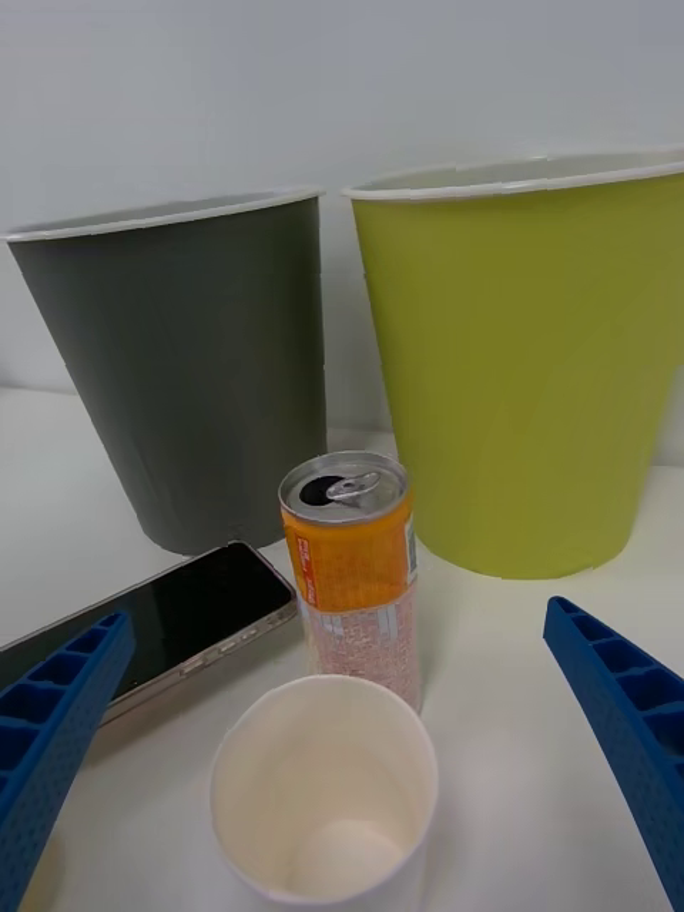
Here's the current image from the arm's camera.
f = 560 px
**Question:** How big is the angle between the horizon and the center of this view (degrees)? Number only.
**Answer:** 29

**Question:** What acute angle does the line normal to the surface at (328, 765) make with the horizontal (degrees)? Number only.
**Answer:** 2

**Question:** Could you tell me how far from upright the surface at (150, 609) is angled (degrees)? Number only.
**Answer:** 88

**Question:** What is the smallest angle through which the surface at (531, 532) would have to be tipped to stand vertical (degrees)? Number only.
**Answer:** 4

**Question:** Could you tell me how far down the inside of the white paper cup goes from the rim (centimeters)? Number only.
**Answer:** 7.8

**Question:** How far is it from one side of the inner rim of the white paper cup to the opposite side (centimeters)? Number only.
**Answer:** 6.4

